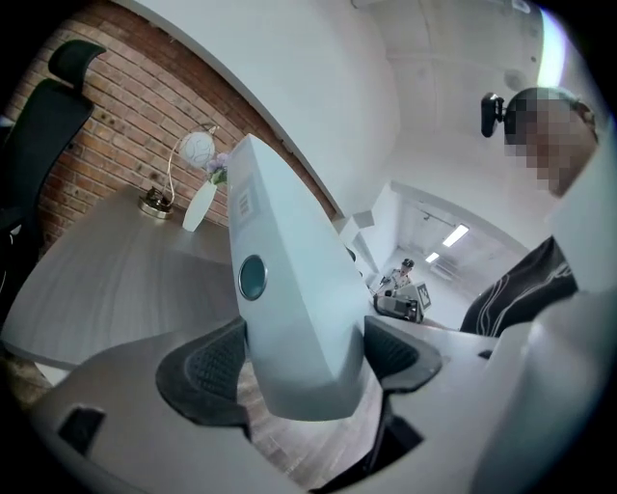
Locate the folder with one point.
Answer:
[288, 308]

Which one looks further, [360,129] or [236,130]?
[360,129]

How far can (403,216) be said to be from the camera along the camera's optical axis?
3.70m

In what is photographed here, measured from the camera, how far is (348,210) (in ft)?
5.20

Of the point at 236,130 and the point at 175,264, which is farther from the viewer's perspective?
the point at 236,130

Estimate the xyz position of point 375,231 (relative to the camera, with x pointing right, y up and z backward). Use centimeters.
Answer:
(126.6, 28.3, -259.0)

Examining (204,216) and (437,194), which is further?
(437,194)

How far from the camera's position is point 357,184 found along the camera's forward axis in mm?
1449

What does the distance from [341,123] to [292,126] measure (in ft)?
1.54

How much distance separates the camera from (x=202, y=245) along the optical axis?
1.638ft

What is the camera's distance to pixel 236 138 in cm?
66.5

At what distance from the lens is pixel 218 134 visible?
0.59m

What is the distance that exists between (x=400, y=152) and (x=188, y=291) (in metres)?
2.42

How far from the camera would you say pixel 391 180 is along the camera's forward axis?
5.130 feet

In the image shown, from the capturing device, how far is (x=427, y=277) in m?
4.80

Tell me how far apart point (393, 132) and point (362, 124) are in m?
0.84

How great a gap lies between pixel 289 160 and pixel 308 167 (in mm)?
144

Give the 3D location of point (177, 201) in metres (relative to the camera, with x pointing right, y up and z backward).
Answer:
(-0.703, 0.243, -0.610)
